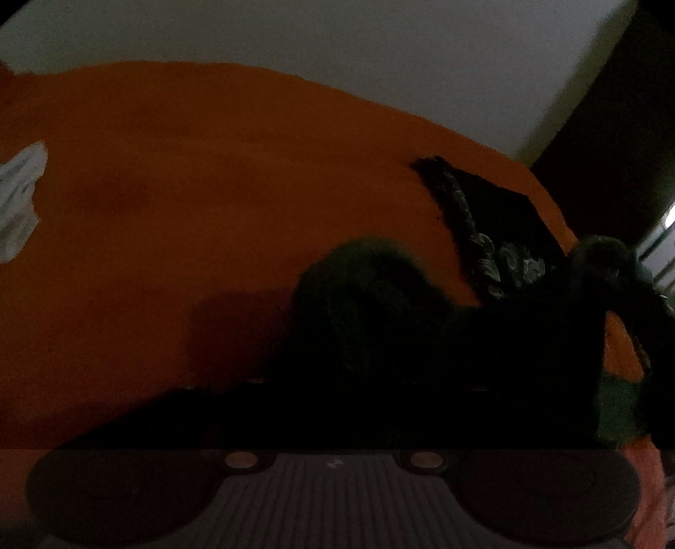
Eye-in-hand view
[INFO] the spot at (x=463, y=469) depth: 2.3 inches.
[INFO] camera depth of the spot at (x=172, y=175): 10.5 inches.
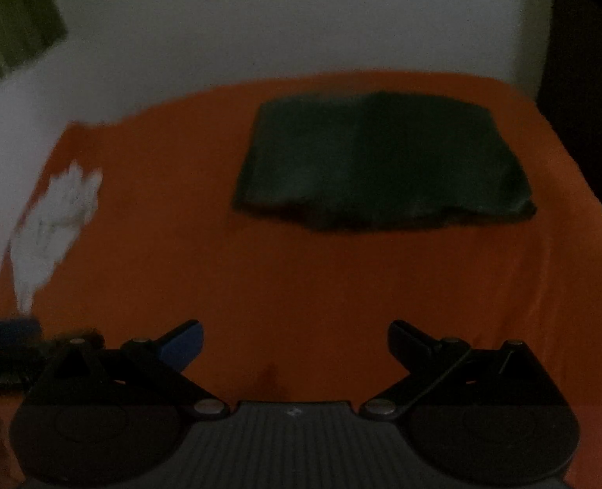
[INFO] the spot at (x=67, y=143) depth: 31.3 inches.
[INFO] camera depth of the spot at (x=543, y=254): 12.8 inches.
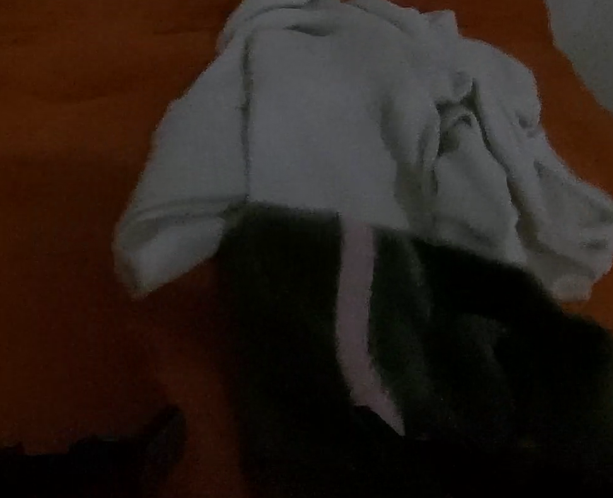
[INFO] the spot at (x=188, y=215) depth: 6.0 inches.
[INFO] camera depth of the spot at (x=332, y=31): 9.1 inches.
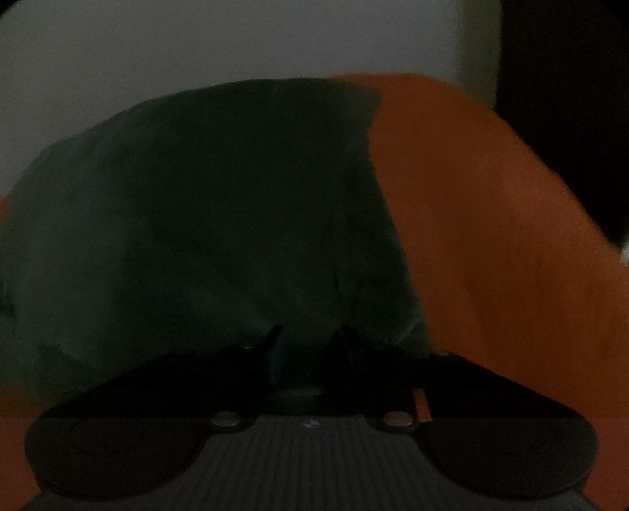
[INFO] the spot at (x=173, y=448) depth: 1.7 inches.
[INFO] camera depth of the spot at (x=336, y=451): 1.9 inches.
